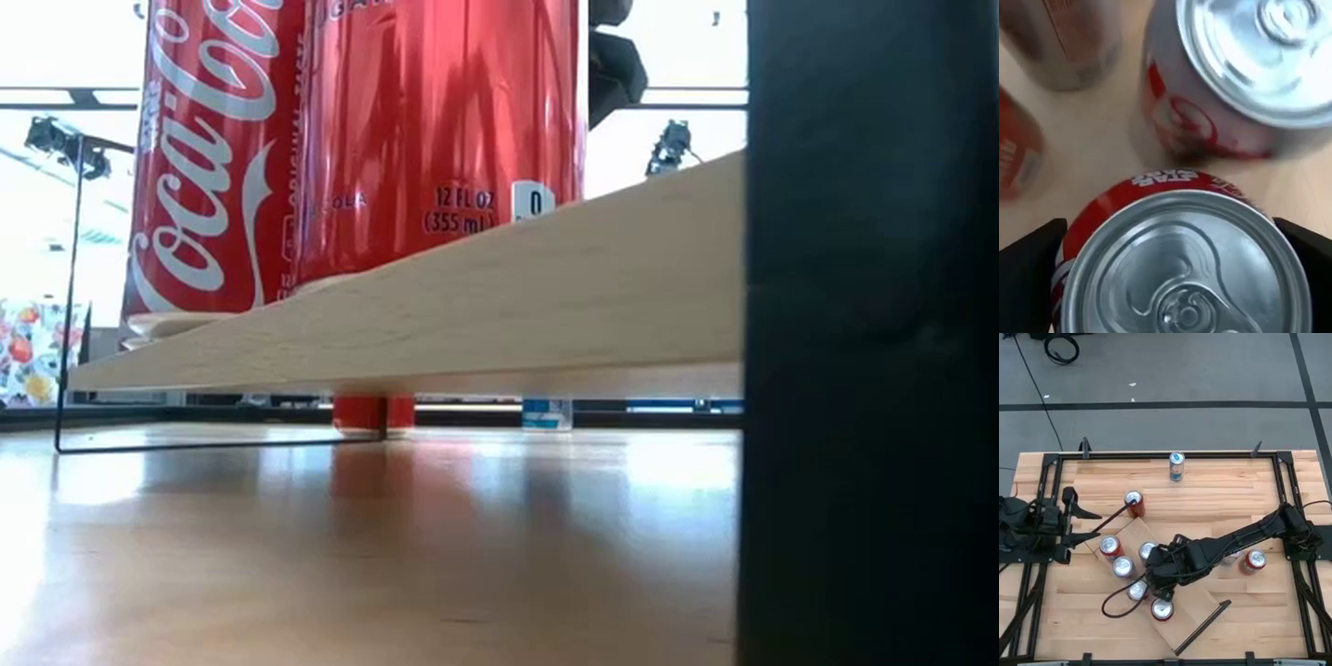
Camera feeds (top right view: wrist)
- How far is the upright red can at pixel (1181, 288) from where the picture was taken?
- 6.9 cm
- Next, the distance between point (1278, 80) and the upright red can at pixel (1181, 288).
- 4.9 cm
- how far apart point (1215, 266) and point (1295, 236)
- 3.3 cm
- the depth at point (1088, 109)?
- 18.9 cm
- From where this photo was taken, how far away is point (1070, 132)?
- 18.7 cm
